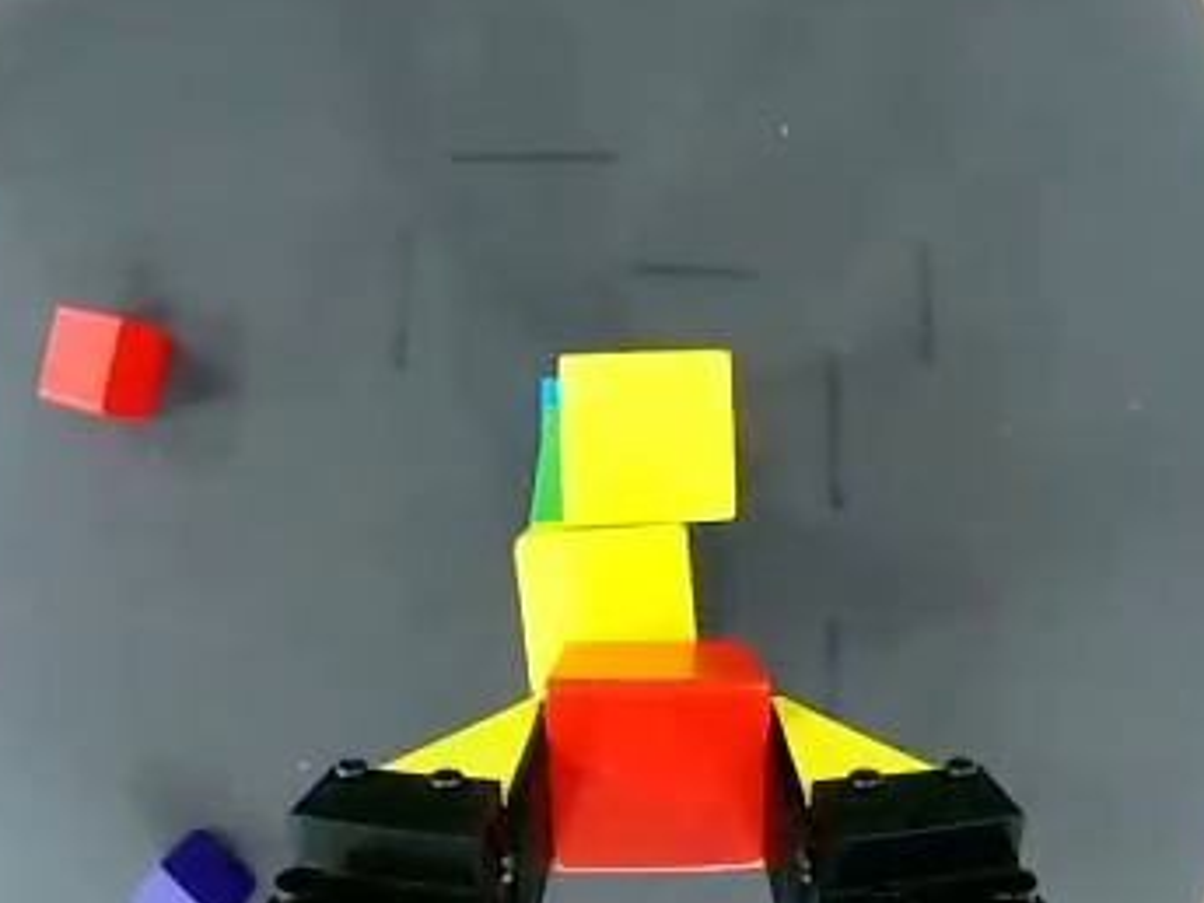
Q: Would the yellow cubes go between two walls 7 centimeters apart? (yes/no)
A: Yes
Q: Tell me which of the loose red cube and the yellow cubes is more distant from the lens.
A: The loose red cube
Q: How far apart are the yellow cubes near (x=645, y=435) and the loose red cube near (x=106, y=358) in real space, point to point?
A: Roughly 17.0 centimeters
